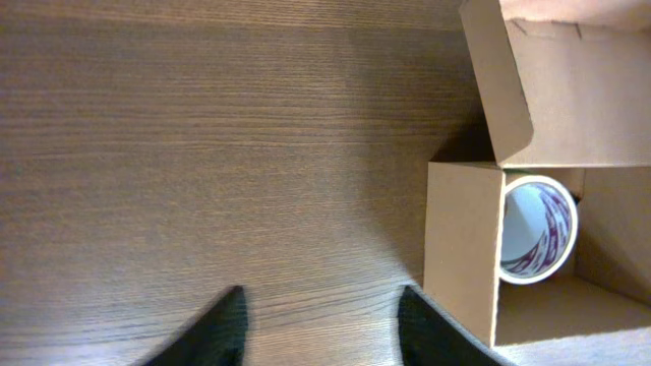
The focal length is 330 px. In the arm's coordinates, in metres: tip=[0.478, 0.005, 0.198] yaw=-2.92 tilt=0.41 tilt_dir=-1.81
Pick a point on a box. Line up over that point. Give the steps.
Box: pixel (588, 157)
Where the gripper would land: (282, 199)
Error right in the image ~ 0.217 m
Error up in the image ~ 0.042 m
Image right, in the arm's axes = (cos(yaw), sin(yaw)) = (cos(-2.92), sin(-2.92)) = (-0.976, -0.220)
Image up, in the arm's axes = (-sin(yaw), cos(yaw)) = (0.220, -0.976)
Move = error right * image right + error up * image up = 0.217 * (-0.976, -0.220) + 0.042 * (0.220, -0.976) = (-0.203, -0.089) m
New position = tip + move = (0.478, 0.005) + (-0.203, -0.089) = (0.275, -0.084) m
Length of the move = sqrt((-0.203)**2 + (-0.089)**2) = 0.222 m
Lined up already (within 0.02 m)? 0.222 >= 0.02, so no
